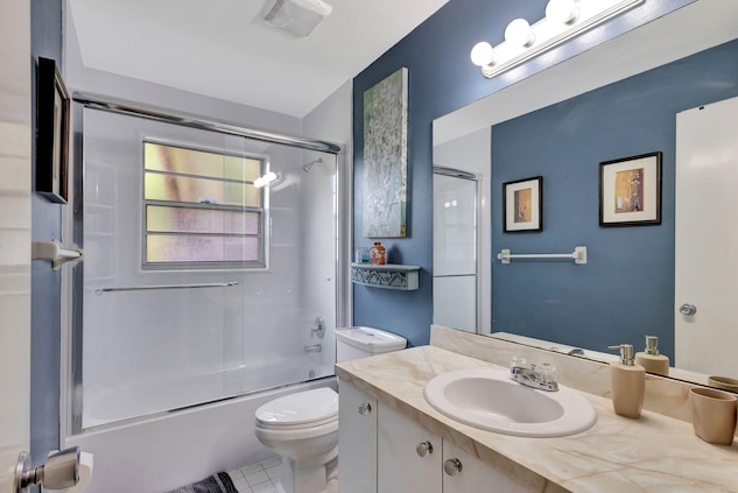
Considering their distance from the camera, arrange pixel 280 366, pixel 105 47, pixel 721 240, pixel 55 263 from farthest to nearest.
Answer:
pixel 280 366
pixel 105 47
pixel 55 263
pixel 721 240

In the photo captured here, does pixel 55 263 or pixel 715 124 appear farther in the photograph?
pixel 55 263

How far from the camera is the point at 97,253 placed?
217 cm

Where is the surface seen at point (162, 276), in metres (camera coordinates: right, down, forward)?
(-1.43, 0.21, 2.43)

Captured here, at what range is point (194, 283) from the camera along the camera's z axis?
2519 mm

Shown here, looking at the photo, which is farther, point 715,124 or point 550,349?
point 550,349

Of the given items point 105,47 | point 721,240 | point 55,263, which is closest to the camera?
point 721,240

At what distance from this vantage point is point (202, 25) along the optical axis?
1832 mm

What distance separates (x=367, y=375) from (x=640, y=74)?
1.23 metres

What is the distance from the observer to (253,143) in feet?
8.17

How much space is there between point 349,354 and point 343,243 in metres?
0.80

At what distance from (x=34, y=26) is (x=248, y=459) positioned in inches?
83.7

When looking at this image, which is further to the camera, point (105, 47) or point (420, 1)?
point (105, 47)

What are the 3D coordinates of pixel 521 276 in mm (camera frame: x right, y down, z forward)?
(573, 114, 1319)

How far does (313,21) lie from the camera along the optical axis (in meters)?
1.73

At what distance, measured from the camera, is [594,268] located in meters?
1.11

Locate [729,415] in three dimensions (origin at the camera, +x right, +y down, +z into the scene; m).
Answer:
(0.78, 0.37, 0.76)

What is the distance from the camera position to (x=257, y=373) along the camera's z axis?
258 centimetres

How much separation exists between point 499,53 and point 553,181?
1.89 feet

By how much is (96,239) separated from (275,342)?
1.36 m

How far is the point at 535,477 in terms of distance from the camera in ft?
2.17

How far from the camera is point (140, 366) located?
92.6 inches

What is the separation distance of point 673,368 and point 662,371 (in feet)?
0.09
